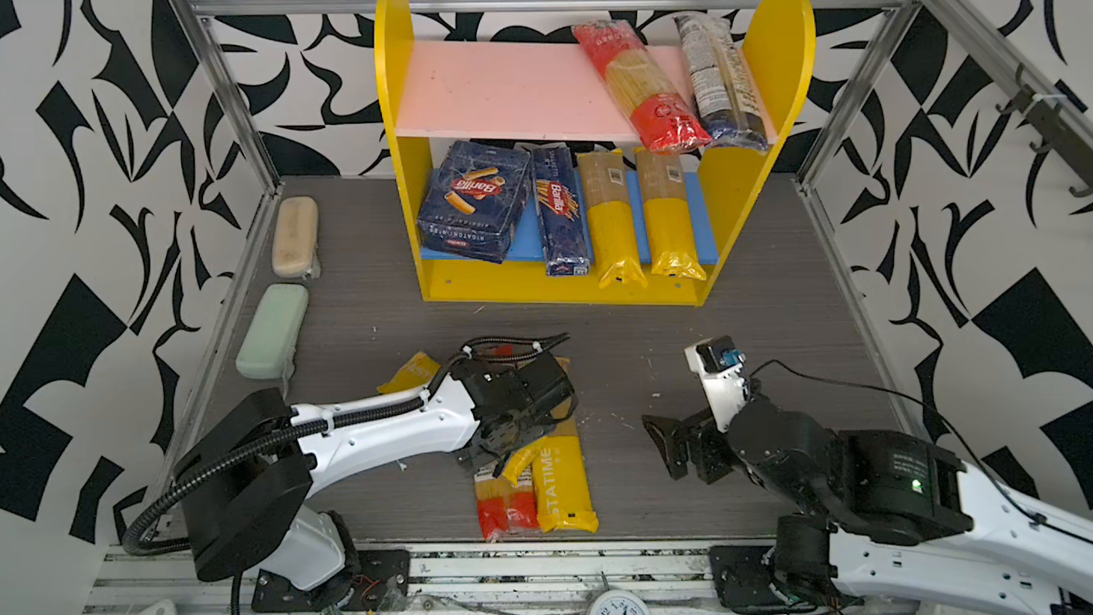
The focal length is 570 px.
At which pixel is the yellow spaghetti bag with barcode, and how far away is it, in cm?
(671, 217), 94.9 cm
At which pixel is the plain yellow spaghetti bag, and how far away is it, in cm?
(601, 172), 100.7 cm
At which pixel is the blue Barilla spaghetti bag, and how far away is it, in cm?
(564, 225), 91.6 cm
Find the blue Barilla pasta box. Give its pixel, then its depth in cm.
(471, 190), 92.6 cm
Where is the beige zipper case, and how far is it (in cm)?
(295, 240), 107.8 cm
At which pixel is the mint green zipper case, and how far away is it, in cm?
(267, 351), 93.0 cm
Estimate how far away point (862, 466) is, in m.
0.48
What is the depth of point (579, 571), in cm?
76.8
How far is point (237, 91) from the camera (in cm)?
109.4
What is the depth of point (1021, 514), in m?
0.45
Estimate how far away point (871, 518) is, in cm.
45.8
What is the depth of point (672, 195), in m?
0.97
